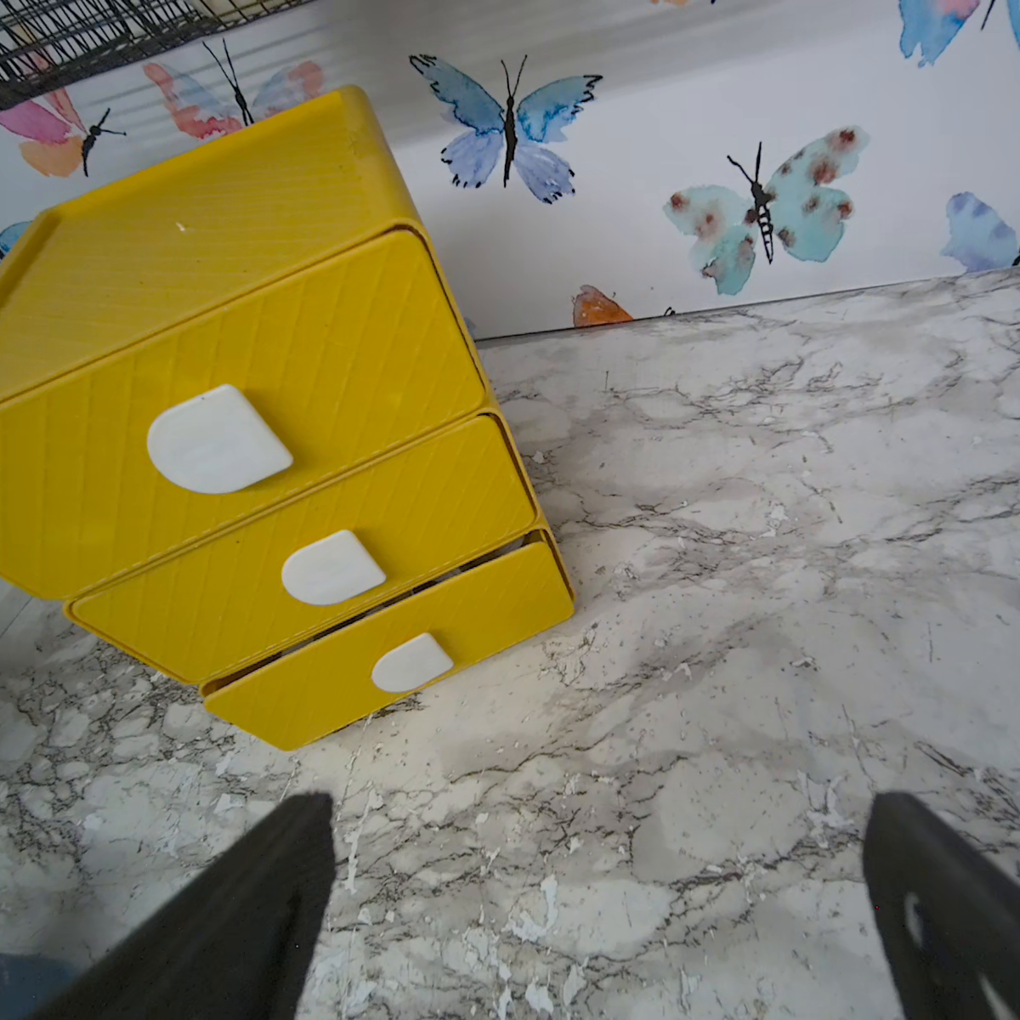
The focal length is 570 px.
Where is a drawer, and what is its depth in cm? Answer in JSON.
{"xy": [439, 501], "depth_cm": 25.3}
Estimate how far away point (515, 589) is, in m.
0.299
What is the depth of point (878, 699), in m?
0.276
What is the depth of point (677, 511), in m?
0.373
